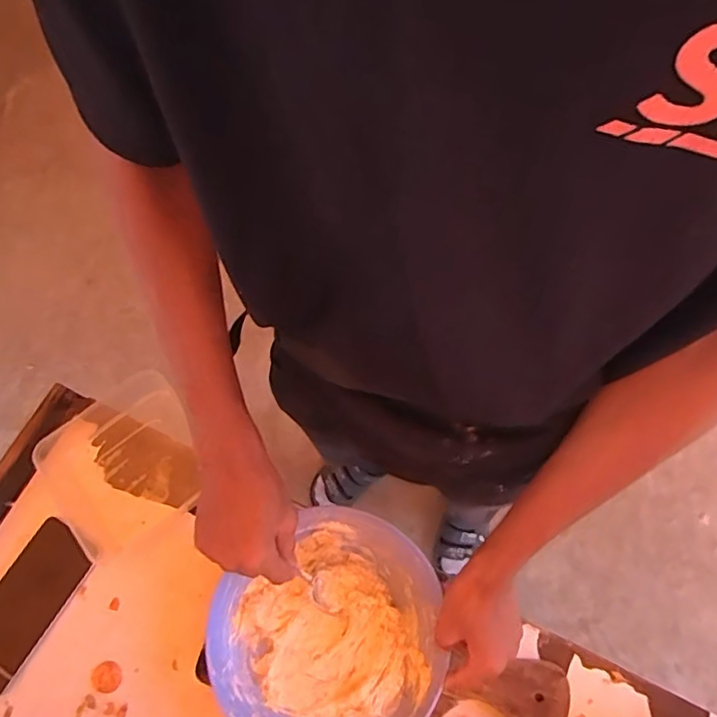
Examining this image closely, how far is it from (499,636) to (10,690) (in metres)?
0.485

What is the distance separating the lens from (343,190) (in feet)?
0.870

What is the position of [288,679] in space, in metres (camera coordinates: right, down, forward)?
(-0.067, 0.306, 0.525)

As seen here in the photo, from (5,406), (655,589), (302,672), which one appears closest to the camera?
(302,672)

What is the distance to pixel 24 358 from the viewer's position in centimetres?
151.5

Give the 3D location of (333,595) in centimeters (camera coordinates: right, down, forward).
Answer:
(-2.4, 22.8, 53.0)

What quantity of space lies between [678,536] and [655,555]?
69 millimetres

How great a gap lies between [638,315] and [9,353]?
5.459 feet

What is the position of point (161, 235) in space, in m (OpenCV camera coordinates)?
(-0.134, -0.083, 0.374)

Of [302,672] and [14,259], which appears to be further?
[14,259]

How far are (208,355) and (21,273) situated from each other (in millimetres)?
1524

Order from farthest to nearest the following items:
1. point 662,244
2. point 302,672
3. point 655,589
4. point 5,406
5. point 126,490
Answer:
point 5,406 → point 655,589 → point 126,490 → point 302,672 → point 662,244

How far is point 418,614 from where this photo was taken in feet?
1.782

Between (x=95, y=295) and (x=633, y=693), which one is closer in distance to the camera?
(x=633, y=693)

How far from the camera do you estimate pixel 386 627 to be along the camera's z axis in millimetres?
528

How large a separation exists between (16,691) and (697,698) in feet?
4.073

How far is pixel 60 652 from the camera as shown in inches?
22.11

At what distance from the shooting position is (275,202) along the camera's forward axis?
0.888ft

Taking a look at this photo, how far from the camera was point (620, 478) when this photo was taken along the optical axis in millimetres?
364

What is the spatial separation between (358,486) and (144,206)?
0.986 metres

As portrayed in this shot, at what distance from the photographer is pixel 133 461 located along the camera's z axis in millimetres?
619

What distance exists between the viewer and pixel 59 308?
5.181 ft
